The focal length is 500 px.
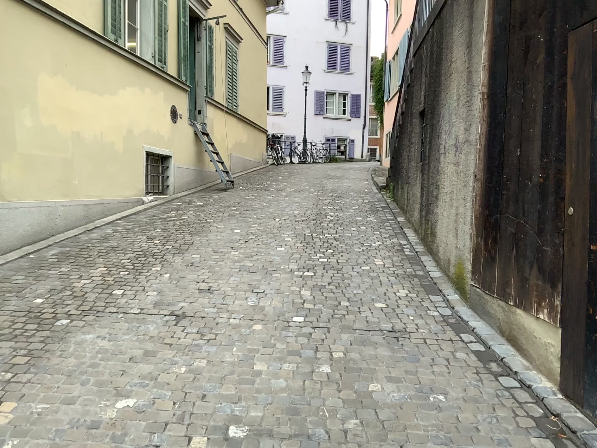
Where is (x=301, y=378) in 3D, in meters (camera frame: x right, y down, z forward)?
(0.04, 0.95, 3.07)

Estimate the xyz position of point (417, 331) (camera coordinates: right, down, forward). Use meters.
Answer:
(0.97, 0.84, 3.91)

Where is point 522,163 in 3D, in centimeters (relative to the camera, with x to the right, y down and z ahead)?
(157, -42, 342)

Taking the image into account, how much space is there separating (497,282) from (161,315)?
263cm

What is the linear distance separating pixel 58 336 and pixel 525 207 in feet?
11.0

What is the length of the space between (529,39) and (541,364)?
214 cm

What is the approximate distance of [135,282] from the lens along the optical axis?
15.4ft

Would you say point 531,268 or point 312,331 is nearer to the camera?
point 531,268

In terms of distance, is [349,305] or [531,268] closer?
[531,268]

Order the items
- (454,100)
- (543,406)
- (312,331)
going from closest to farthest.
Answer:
(543,406) < (312,331) < (454,100)

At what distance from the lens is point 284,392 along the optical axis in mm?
2895

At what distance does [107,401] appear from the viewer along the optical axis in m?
2.72

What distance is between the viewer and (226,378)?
3.03 metres

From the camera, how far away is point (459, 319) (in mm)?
4227

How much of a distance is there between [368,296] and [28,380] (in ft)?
9.39

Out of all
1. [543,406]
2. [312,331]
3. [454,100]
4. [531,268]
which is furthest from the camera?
[454,100]

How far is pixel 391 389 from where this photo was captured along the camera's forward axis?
9.78ft

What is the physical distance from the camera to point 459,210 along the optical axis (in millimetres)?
4684

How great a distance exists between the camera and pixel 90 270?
16.1 ft

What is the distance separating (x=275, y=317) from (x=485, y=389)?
1.67m

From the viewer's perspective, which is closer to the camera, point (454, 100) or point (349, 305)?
point (349, 305)

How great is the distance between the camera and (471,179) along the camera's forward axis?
4332mm

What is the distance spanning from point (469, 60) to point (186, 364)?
11.6ft
